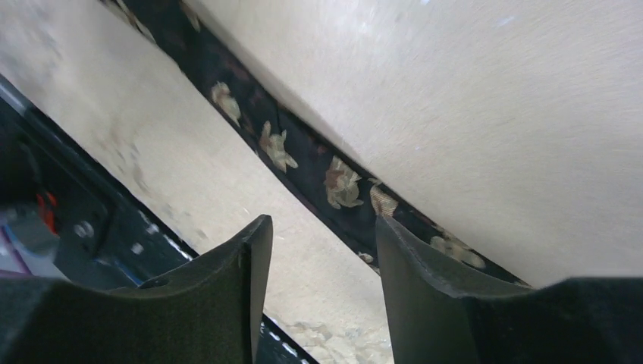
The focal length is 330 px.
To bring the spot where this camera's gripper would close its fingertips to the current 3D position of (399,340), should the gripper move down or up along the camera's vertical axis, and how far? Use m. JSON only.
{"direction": "down", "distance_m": 0.035}

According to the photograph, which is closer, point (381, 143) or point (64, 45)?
point (381, 143)

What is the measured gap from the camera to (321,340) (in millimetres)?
236

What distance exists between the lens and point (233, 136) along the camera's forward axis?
0.221m

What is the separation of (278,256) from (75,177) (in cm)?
19.6

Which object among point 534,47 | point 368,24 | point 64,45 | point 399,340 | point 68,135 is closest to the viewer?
point 399,340

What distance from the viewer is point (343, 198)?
19.0cm

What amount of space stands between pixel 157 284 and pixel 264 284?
64 mm

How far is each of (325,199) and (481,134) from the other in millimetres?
90

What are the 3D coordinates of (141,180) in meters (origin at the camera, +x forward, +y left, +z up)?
(0.265, 0.151, 0.006)

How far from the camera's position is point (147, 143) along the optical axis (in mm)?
252

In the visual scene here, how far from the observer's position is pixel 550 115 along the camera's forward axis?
0.498 ft

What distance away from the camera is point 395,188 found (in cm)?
18.8

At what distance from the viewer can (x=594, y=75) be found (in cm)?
14.2

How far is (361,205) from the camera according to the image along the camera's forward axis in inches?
7.42

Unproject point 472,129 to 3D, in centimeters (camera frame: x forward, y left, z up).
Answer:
(16.6, -7.3, 2.9)

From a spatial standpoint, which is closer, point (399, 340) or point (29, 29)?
point (399, 340)

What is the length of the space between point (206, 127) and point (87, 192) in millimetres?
136

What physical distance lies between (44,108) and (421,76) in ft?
1.059

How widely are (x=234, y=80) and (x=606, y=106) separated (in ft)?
0.616

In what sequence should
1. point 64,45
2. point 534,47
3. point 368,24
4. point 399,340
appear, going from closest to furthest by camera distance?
point 399,340
point 534,47
point 368,24
point 64,45

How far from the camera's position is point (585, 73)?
14.3 cm

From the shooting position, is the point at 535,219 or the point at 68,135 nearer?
the point at 535,219

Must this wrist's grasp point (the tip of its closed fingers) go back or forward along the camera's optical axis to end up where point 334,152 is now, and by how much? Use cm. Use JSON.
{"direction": "forward", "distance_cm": 4.0}

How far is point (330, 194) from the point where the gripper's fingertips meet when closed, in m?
0.044

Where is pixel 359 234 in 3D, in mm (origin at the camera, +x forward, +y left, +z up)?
(194, -18, -28)

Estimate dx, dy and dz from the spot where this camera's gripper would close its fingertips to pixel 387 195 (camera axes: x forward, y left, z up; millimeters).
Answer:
(37, -36, 11)
